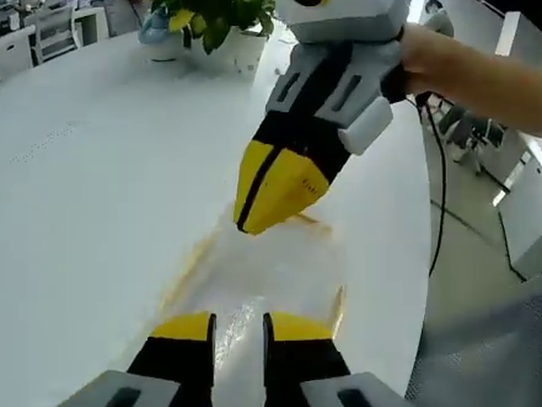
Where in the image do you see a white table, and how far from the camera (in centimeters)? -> (x=37, y=233), 20.5 cm
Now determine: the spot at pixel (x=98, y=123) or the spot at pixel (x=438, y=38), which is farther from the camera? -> The spot at pixel (x=98, y=123) is more distant.
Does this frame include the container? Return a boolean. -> true
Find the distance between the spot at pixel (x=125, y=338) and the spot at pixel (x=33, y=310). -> That's roughly 10.4 cm.
